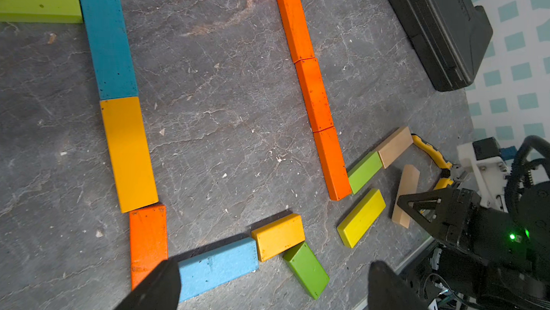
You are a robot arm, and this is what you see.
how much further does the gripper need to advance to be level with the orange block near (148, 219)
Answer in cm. ~10 cm
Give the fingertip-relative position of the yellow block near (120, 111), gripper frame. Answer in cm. left: 13 cm; up: 0 cm; forward: 14 cm
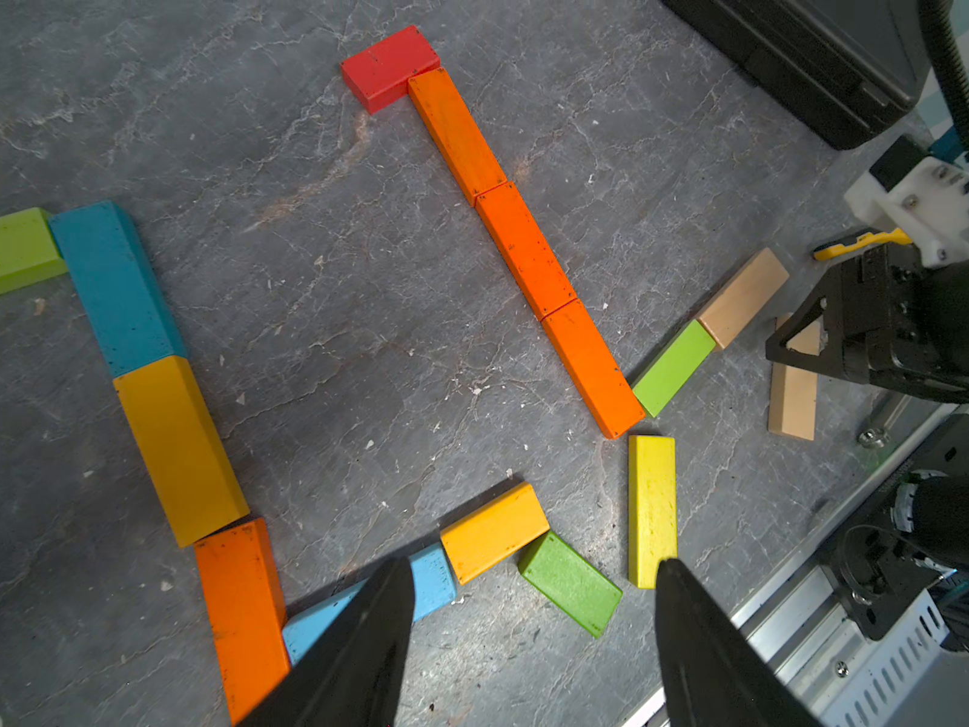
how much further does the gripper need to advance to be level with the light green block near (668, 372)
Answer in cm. ~19 cm
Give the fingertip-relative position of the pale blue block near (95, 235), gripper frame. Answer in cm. left: 23 cm; up: 4 cm; forward: 16 cm
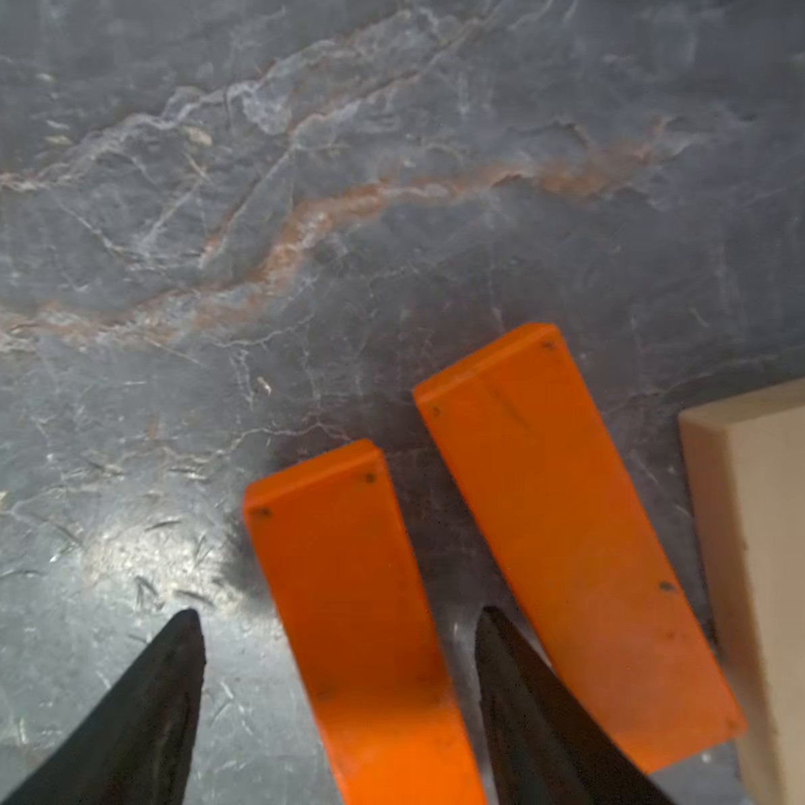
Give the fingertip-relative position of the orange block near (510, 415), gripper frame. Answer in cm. right: 3 cm; up: 5 cm; forward: 1 cm
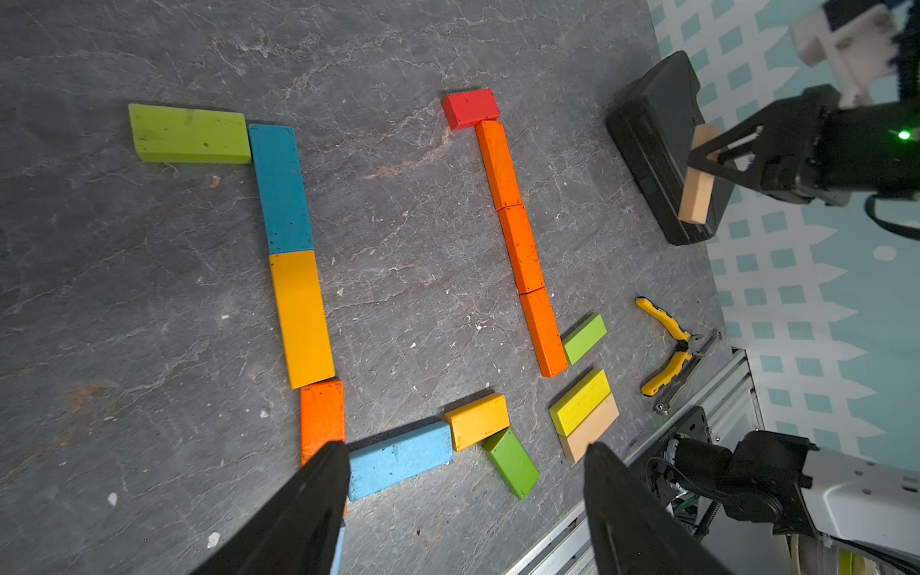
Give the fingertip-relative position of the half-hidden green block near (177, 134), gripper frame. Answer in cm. left: 19 cm; up: 7 cm; forward: 16 cm
